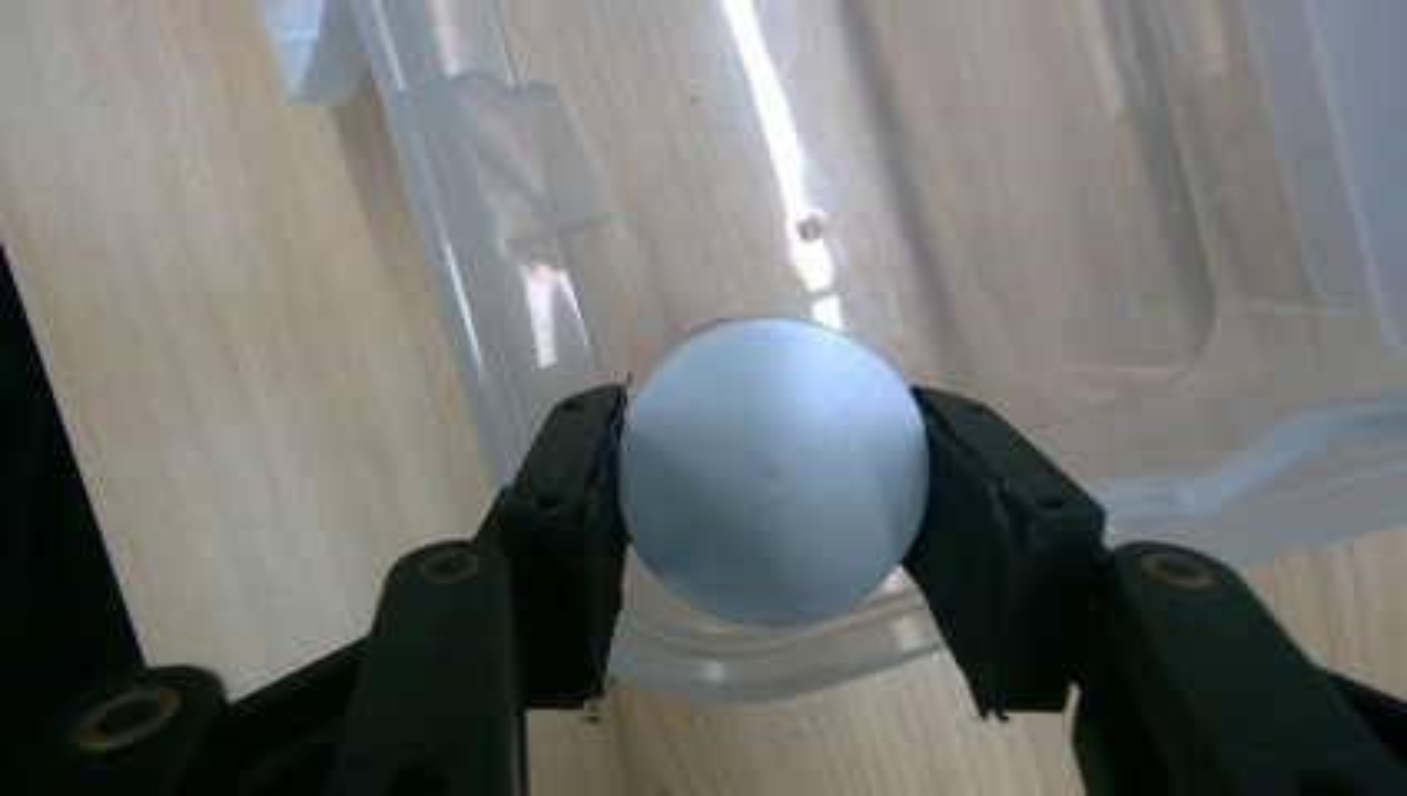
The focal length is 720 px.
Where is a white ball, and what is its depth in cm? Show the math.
Position in the image: (774, 442)
Edge pixels: (622, 472), (927, 472)
Apparent size = 927 - 622 = 305 px
True size ≈ 3.8 cm
Depth = focal length * true size / apparent size = 720 * 3.8 / 305 = 9.0 cm
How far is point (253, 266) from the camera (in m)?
0.204
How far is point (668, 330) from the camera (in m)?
0.205
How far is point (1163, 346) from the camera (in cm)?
20.8
